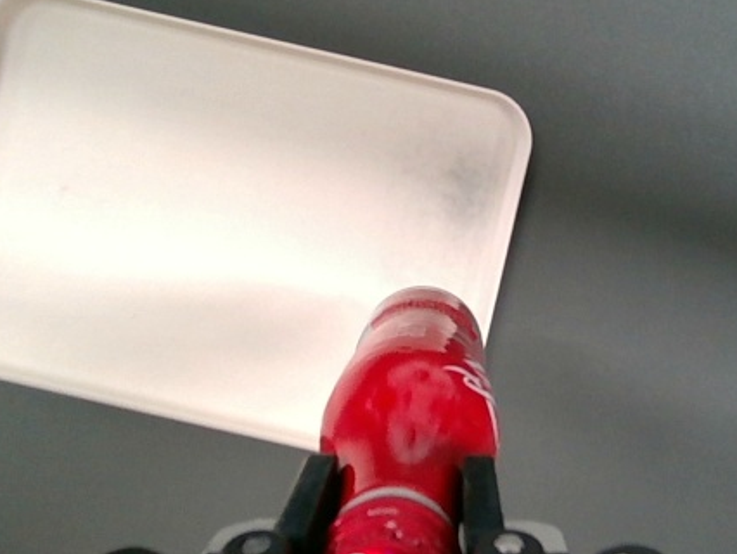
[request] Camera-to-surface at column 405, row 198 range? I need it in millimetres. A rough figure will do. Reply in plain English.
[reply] The image puts the surface at column 405, row 198 at a depth of 466 mm.
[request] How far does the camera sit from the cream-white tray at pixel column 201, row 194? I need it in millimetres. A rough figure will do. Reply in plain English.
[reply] The camera's distance to the cream-white tray at pixel column 201, row 194 comes out to 477 mm.
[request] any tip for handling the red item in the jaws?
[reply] Keep a firm but gentle grip so it doesn't slip or get crushed.
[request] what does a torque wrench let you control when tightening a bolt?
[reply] how much torque is applied
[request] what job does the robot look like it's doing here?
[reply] moving a bottle to or from a tray
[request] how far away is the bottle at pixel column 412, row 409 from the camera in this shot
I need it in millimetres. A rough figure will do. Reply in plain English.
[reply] The depth of the bottle at pixel column 412, row 409 is 147 mm.
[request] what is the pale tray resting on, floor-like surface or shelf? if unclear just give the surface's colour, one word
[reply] grey
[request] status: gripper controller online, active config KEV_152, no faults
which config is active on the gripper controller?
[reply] KEV_152
